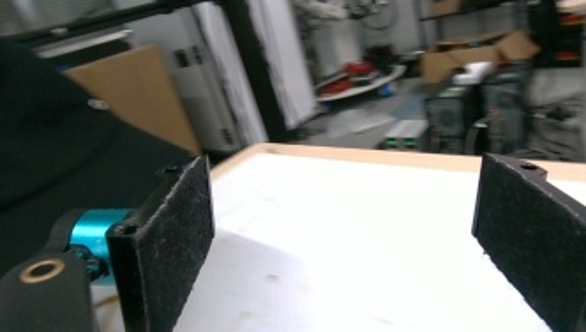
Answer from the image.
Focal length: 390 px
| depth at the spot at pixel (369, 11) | 304 centimetres |
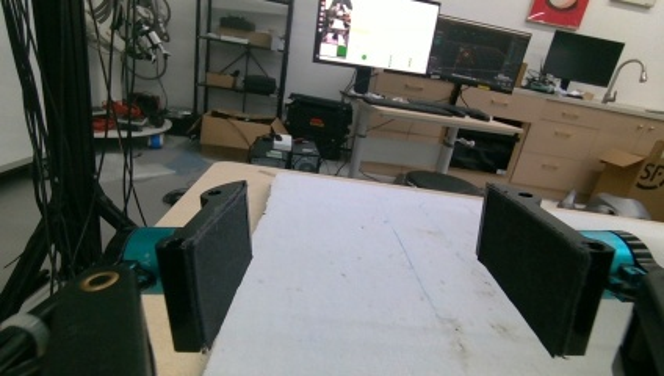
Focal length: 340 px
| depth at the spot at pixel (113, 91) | 256 centimetres |
